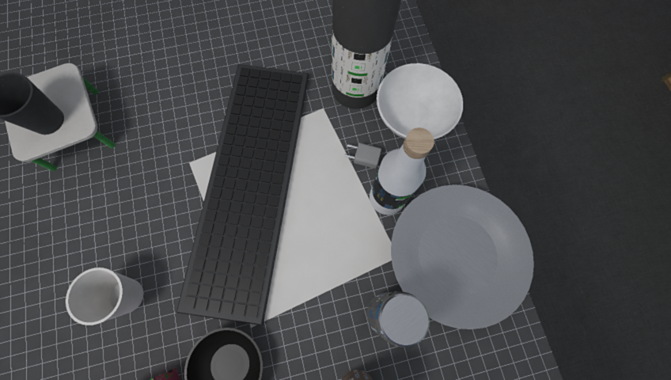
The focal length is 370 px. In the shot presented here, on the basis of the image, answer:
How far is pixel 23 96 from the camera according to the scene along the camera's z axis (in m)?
0.539

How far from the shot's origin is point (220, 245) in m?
0.569

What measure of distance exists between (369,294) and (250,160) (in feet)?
0.952

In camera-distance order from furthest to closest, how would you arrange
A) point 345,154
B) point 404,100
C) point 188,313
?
point 404,100
point 345,154
point 188,313

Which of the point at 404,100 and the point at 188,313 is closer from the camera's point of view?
the point at 188,313

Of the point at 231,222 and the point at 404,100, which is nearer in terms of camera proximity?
the point at 231,222

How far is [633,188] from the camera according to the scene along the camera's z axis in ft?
4.910

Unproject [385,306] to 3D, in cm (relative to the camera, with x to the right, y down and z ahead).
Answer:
(5.9, 13.7, 43.1)

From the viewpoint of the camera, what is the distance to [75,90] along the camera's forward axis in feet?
1.915

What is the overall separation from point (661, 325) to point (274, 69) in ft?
5.400

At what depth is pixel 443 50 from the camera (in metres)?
1.671

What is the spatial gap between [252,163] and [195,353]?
29.6 cm

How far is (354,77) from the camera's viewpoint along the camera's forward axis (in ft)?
1.859

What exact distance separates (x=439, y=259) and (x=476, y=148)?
1.085m

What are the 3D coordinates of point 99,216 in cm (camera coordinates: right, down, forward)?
(-38.4, 4.3, 59.6)

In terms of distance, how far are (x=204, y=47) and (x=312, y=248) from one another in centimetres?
43.3

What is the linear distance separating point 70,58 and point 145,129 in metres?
0.214

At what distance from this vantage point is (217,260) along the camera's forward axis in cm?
56.5

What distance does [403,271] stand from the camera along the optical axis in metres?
0.561

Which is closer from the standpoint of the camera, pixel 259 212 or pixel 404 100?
pixel 259 212

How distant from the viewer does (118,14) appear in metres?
0.708

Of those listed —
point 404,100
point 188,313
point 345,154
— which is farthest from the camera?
point 404,100

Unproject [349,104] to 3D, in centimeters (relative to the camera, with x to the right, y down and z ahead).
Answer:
(2.4, -15.1, 64.5)
